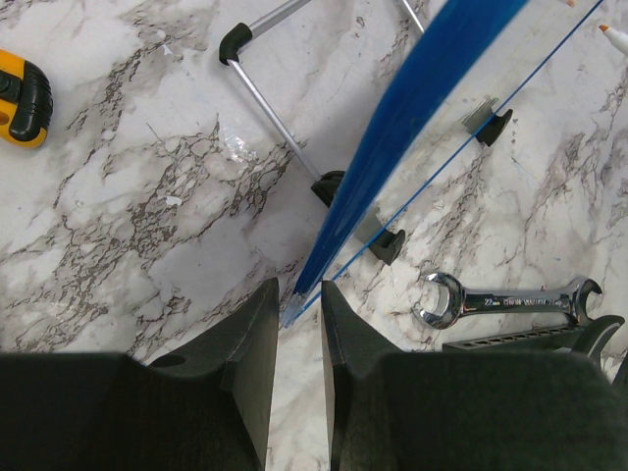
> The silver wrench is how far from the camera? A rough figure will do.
The camera is 11 inches from the silver wrench.
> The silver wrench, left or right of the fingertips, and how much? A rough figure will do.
I'd say 4 inches to the right.
